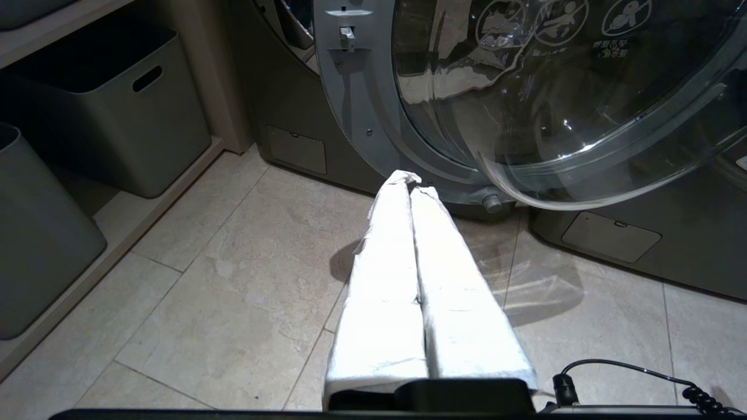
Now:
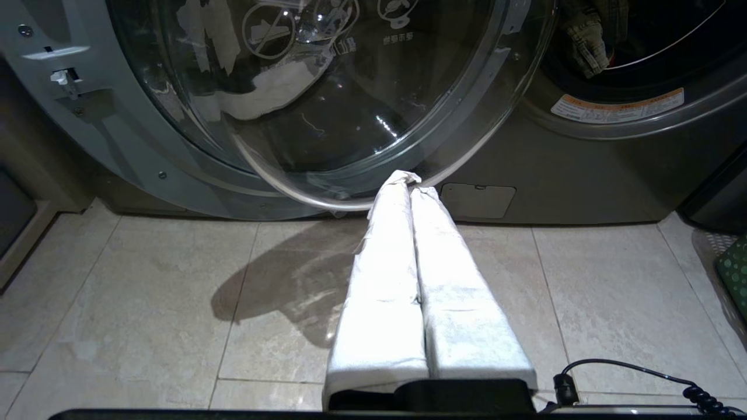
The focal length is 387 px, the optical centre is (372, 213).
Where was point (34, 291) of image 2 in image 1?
[195, 209]
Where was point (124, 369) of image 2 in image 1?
[250, 294]
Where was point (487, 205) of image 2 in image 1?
[622, 245]
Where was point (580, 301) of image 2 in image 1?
[708, 378]
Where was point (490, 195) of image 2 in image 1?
[629, 235]
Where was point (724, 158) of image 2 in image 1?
out of view
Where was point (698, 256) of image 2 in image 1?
out of view
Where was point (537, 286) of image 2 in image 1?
[657, 345]
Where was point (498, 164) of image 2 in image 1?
[651, 205]
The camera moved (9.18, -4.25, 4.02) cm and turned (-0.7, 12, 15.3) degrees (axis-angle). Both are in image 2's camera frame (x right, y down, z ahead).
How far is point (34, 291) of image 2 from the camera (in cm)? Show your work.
Same point in image 1: (195, 209)
Lens distortion: small
Corrected for the turn = (195, 209) rotated by (0.7, -12, -15.3) degrees = (92, 268)
Disparity in x = 92 - 34 = 58 px
Pixels from centre = 92 - 372 = -280 px
Depth = (focal length * move right - pixels from centre * move ahead) / disparity = (387 * 9.18 - (-280) * 4.02) / 58 = (3552.66 - (-1125.6)) / 58 = 4678.26 / 58 = 80.7 cm
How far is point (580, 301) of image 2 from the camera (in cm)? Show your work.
Same point in image 1: (708, 378)
Lens distortion: small
Corrected for the turn = (708, 378) rotated by (0.7, -12, -15.3) degrees = (611, 279)
Disparity in x = 611 - 580 = 31 px
Pixels from centre = 611 - 372 = 239 px
Depth = (focal length * move right - pixels from centre * move ahead) / disparity = (387 * 9.18 - 239 * 4.02) / 31 = (3552.66 - 960.78) / 31 = 2591.88 / 31 = 83.6 cm
